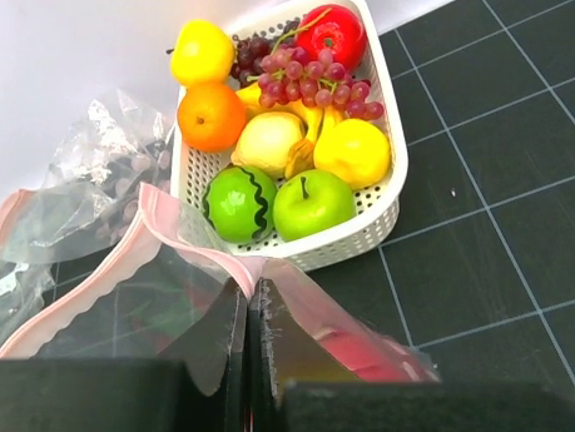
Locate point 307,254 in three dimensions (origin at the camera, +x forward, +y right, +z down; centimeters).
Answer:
(44.3, 1.7, 3.5)

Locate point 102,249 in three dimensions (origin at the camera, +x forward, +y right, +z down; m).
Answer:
(0.629, -0.244, 0.044)

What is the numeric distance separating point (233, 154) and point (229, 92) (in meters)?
0.069

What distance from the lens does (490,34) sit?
1.897 ft

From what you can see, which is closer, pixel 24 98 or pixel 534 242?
pixel 534 242

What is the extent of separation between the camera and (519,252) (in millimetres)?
431

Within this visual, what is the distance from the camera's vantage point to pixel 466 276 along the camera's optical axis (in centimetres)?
43.7

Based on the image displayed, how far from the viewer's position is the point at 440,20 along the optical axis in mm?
622

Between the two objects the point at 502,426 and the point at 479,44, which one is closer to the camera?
the point at 502,426

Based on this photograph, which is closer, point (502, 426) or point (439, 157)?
point (502, 426)

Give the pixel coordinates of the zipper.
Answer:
[107, 268]

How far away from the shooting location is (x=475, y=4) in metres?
0.614

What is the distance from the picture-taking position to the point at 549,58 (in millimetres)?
528

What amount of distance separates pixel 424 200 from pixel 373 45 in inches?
6.53

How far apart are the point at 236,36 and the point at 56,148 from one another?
1.114ft

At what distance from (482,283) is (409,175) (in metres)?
0.140

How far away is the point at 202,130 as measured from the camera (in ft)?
1.718

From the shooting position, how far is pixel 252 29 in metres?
0.615
